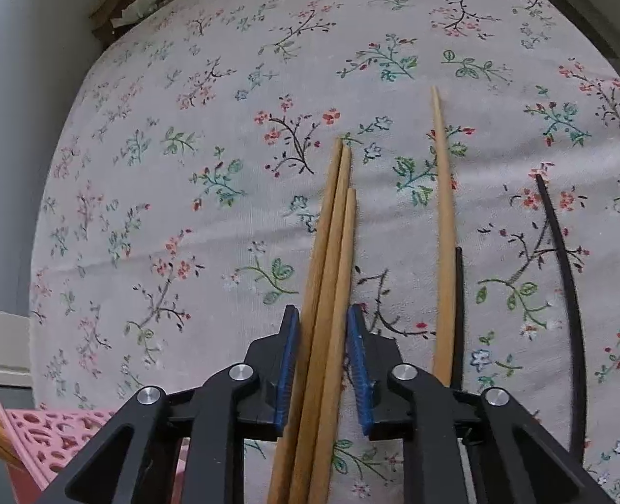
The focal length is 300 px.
- Does the gap between the lens and the floral tablecloth seen at (x=208, y=116) exceed 8 centimeters? Write 1 for yes and 0 for no.
= 1
- Please report the distance between the lens and the surface at (x=170, y=259). Report lengths in cm. Leave out the unit.
= 17
- the depth at the single wooden chopstick seen at (x=444, y=235), in cm? Leave out the unit.
= 12
- I want to know how far the floral tablecloth seen at (x=208, y=116) is from the surface at (x=324, y=320). Report lengths in cm. Leave out the unit.
= 16
- Please report the distance between the lens and the surface at (x=285, y=155). Report lengths in cm. Leave out the unit.
= 16
- Checking: how far is the surface at (x=247, y=331) from my camera right now, in cm? Leave out the unit.
= 14
